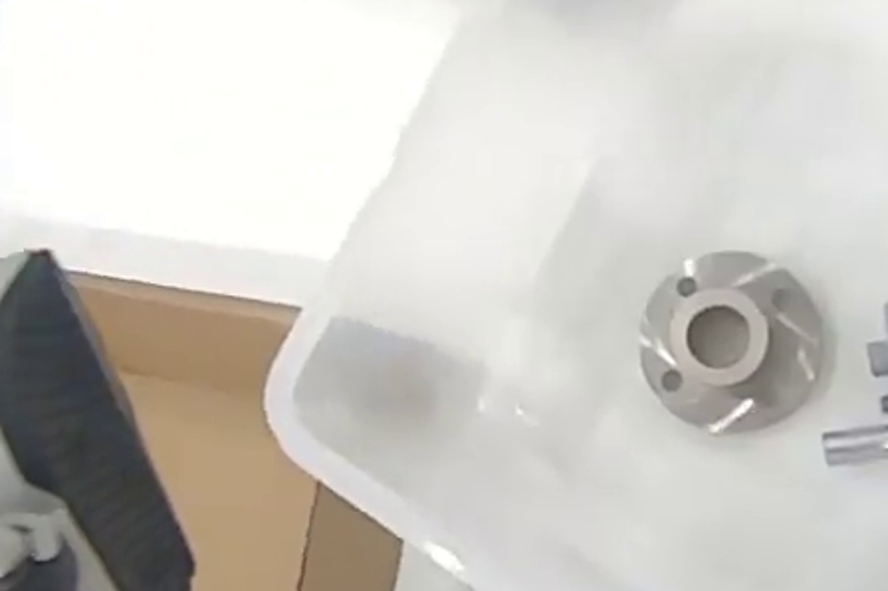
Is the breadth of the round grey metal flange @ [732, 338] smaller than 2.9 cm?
No.
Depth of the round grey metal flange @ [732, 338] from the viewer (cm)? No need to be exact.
29 cm.
